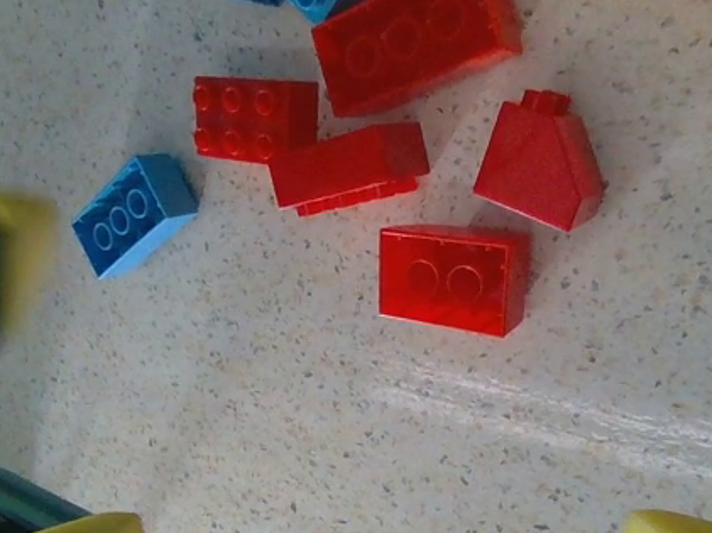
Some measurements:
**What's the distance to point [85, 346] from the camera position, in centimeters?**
38.3 centimeters

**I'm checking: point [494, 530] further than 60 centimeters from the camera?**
no

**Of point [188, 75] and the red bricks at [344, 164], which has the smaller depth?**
the red bricks at [344, 164]

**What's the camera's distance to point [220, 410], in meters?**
0.331 meters

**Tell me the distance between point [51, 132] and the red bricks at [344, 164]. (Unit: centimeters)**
21.1 centimeters

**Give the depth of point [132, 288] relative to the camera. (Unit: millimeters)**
349 millimeters

